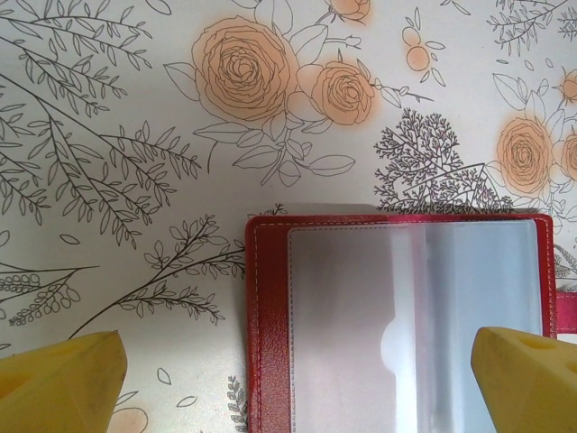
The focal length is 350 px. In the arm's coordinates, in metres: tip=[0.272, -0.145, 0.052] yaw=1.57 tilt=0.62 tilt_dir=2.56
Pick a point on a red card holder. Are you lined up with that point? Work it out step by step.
Red card holder: pixel (267, 232)
Spot straight below the gripper: (263, 319)
Error right in the image ≈ 0.001 m
Error up in the image ≈ 0.031 m
Image right, in the arm's axes = (cos(yaw), sin(yaw)) = (cos(1.57), sin(1.57)) = (0.001, 1.000)
Image up, in the arm's axes = (-sin(yaw), cos(yaw)) = (-1.000, 0.001)
Move = error right * image right + error up * image up = 0.001 * (0.001, 1.000) + 0.031 * (-1.000, 0.001) = (-0.031, 0.001) m
Target = tip + move = (0.272, -0.145) + (-0.031, 0.001) = (0.241, -0.144) m
Distance to move = sqrt((-0.031)^2 + 0.001^2) = 0.031 m
Lined up (within 0.02 m)? 0.031 >= 0.02, so no
